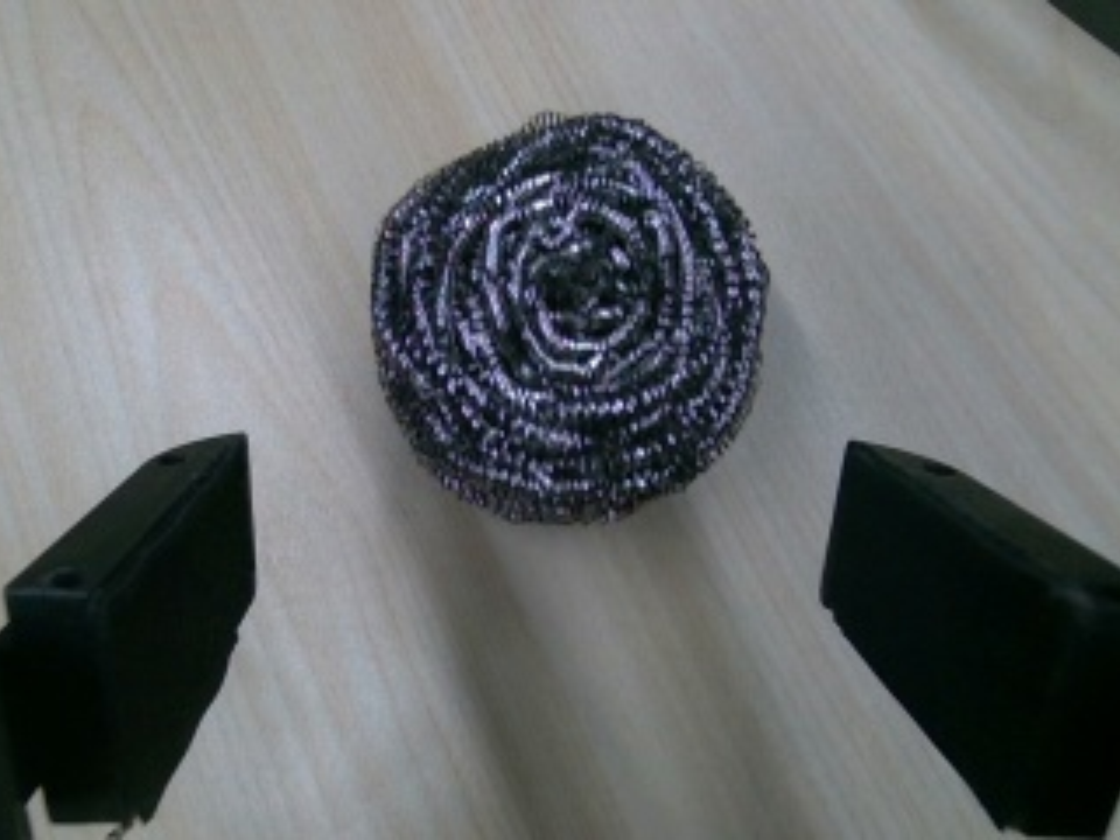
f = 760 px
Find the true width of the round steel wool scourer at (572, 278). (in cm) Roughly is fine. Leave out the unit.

6

